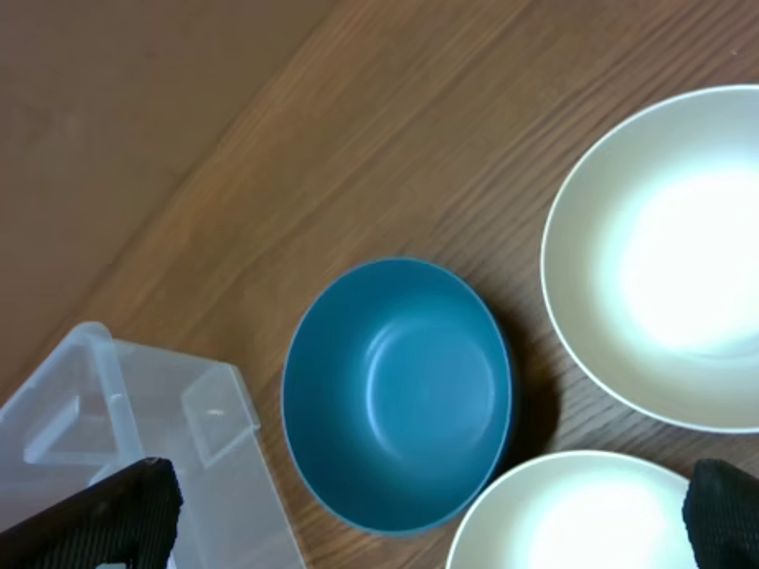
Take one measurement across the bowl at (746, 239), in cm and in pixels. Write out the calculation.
Physical span ≈ 16.4 cm
Opposite edges: (745, 86), (745, 431)
Span in pixels = 431 - 86 = 345 px
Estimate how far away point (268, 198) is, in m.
0.502
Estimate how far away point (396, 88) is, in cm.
44.6
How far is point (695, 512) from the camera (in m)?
0.091
